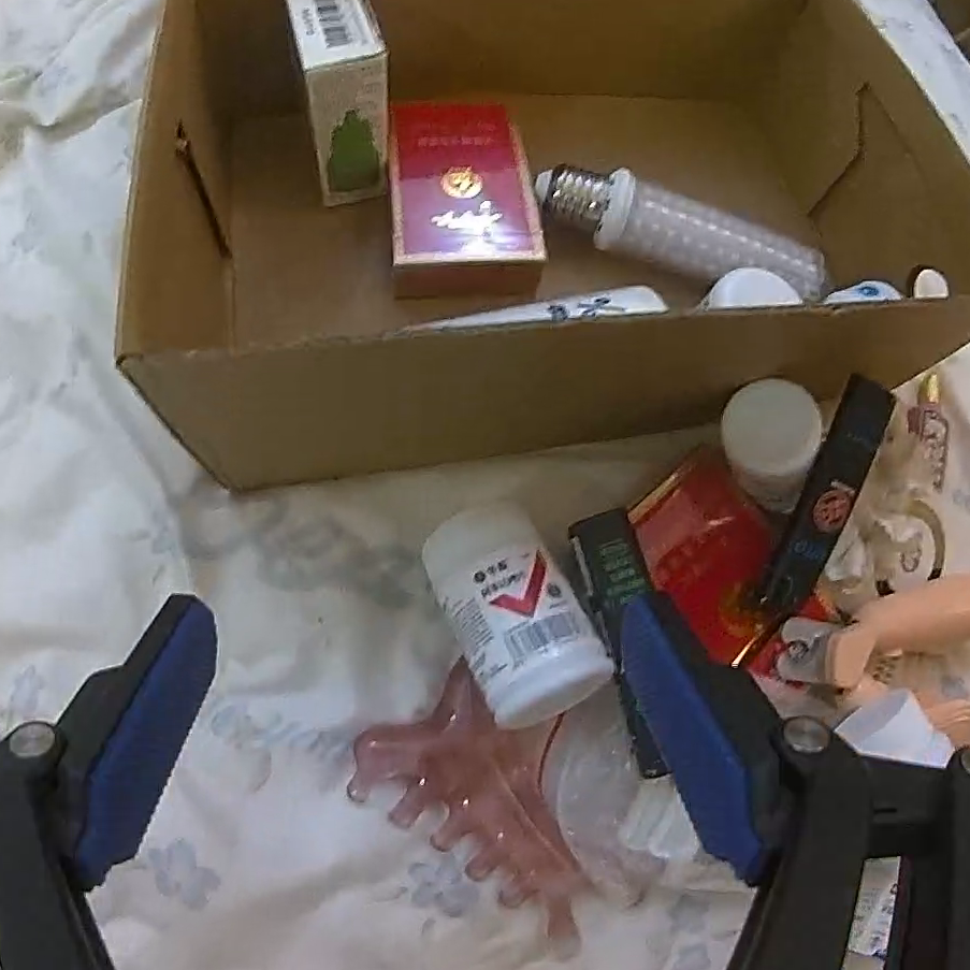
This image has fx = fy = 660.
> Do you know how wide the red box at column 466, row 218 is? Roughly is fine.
5 cm
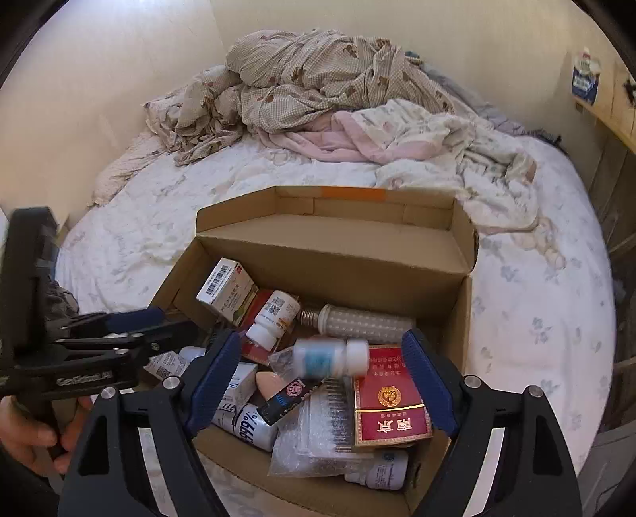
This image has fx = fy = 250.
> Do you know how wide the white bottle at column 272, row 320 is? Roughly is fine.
3 cm
